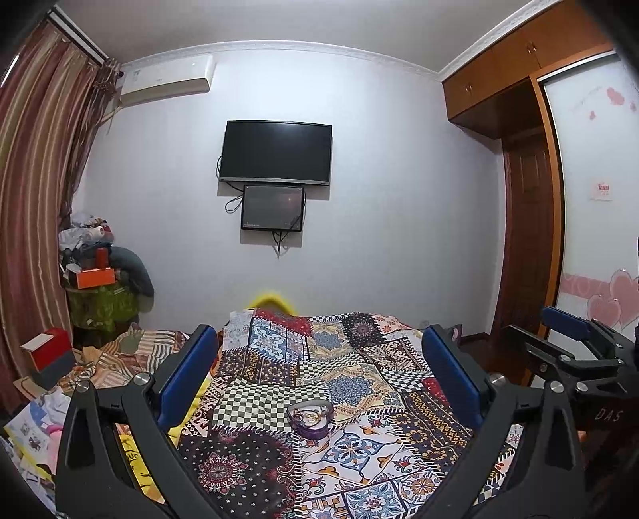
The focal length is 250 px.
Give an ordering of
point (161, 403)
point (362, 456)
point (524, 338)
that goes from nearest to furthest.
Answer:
point (161, 403)
point (524, 338)
point (362, 456)

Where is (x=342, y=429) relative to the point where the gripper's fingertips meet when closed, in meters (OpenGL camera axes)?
(0.046, -0.309, -0.271)

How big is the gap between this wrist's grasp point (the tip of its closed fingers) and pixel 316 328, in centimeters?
92.7

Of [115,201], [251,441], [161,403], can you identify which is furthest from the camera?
[115,201]

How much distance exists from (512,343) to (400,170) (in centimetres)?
180.7

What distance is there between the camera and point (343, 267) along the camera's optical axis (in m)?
1.706

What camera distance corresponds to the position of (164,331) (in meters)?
0.985

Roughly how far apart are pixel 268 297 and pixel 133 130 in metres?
1.733

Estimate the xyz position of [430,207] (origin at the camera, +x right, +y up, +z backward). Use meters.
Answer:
(0.867, 0.396, -1.763)

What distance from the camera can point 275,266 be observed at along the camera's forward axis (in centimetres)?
163.3

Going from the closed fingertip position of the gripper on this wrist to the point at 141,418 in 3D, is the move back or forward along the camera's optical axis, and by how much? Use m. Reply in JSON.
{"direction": "back", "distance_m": 0.082}

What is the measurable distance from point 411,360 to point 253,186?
1.315 meters

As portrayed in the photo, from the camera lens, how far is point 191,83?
1.279 m

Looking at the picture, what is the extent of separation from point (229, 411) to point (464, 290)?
6.883 feet

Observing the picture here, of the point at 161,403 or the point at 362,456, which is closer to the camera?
the point at 161,403

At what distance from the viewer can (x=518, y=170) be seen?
5.284ft

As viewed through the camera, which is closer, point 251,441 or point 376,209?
point 251,441

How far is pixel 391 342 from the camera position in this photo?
0.894 m

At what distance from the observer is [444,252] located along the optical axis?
182.7 centimetres

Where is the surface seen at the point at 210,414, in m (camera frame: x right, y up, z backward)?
(-0.241, -0.345, -0.418)

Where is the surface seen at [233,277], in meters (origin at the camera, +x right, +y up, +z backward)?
(-0.589, -0.137, -1.595)

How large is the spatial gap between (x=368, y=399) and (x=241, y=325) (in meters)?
0.512

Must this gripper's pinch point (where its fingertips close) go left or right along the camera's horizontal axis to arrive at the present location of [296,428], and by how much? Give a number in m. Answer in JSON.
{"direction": "left", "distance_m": 0.047}

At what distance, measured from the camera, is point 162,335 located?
96.4 centimetres

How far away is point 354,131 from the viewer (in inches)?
63.23

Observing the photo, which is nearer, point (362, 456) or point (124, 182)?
point (362, 456)

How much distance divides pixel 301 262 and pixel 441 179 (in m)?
1.305
